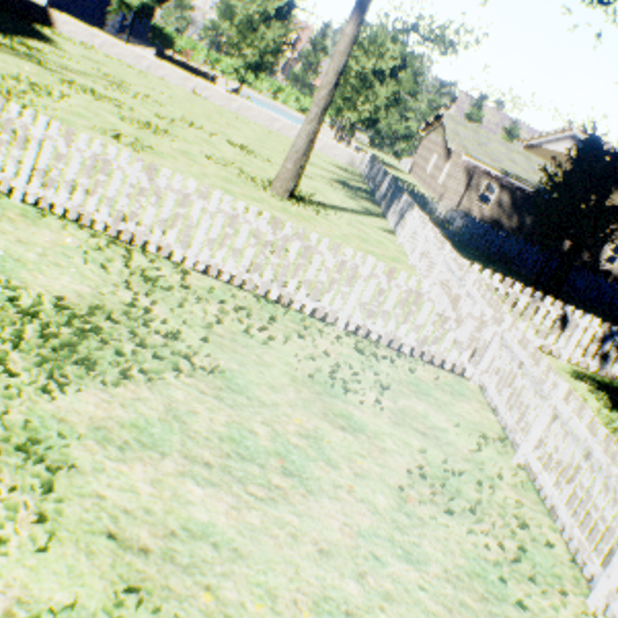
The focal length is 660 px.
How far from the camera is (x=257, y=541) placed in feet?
17.3

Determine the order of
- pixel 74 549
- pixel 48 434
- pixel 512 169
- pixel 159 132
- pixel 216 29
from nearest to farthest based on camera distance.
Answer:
pixel 74 549
pixel 48 434
pixel 159 132
pixel 512 169
pixel 216 29

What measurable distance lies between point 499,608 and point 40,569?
12.0ft

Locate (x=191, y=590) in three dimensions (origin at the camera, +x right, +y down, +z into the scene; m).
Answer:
(-0.73, 1.85, 4.59)

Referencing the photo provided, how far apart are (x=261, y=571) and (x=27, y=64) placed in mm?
20723

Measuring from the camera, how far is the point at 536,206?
2140cm

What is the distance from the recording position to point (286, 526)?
5.56 metres

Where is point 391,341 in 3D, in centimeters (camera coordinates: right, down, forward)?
(144, 53, 1098)

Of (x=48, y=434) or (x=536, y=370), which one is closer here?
(x=48, y=434)

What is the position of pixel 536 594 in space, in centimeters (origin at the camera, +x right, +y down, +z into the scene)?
(215, 265, 601)

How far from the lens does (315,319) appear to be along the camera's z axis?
10575 millimetres

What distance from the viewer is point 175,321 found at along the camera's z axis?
8381mm

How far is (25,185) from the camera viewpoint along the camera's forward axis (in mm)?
9869

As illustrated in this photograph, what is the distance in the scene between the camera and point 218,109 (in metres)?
34.3

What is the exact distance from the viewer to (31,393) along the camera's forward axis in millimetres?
5922

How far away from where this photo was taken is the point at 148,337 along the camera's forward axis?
7.70m

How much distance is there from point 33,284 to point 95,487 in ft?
11.2

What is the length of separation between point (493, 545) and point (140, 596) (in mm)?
3630

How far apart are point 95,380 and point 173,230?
13.2 ft

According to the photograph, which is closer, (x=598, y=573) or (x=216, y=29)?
(x=598, y=573)

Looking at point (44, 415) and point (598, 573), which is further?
point (598, 573)

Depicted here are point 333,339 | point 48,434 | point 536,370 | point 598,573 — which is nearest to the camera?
point 48,434

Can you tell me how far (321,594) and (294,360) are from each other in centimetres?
404
